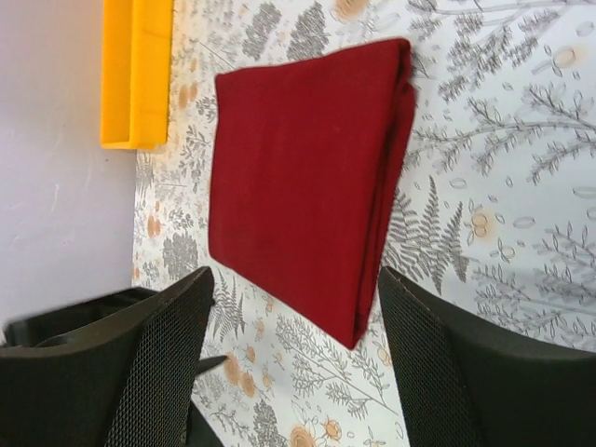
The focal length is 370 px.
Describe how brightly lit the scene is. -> The scene is well lit, with the cloth and its surroundings clearly visible.
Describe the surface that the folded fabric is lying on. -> It lies on a white surface with a printed pattern of leaves and small round shapes.
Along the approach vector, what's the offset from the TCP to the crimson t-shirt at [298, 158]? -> 6.7 inches
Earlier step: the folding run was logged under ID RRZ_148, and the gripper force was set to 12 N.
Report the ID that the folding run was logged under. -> The folding run was logged under ID RRZ_148.
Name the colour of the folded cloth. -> Dark red
